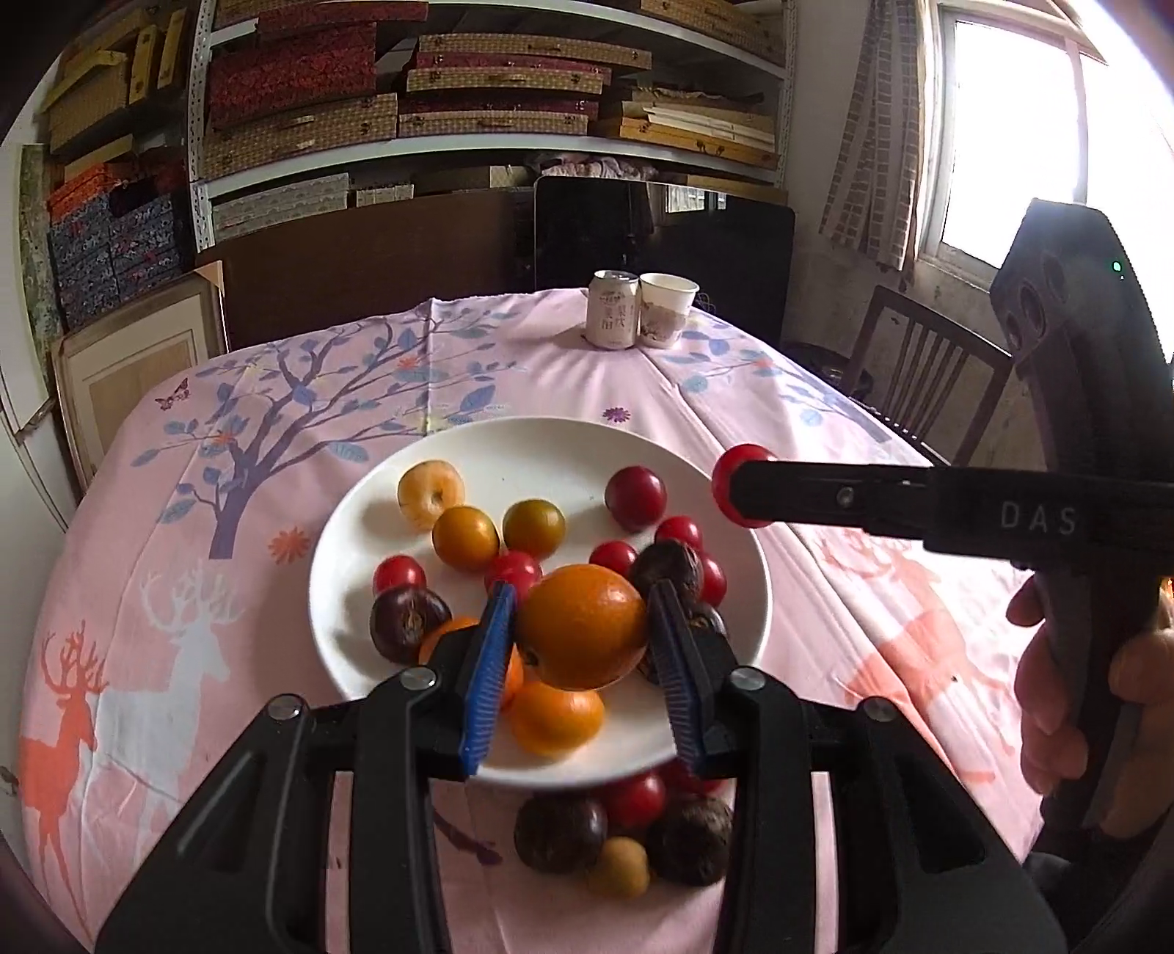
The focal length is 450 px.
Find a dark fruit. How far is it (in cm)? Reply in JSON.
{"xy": [560, 833], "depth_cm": 13.4}
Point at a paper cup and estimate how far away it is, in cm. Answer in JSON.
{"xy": [666, 296], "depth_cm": 50.3}
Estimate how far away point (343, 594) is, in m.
0.22
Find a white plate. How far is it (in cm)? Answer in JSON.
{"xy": [507, 461], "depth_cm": 33.0}
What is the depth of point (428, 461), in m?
0.27
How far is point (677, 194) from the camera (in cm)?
112.8
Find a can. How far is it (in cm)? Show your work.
Location: (613, 319)
Edge pixels: (586, 308), (637, 311)
Span in the image = √((637 - 586)² + (311 - 308)²) = 51 px
Actual span ≈ 6.1 cm
Distance = focal length · actual span / span in the image = 450 · 6.1 / 51 = 53.8 cm
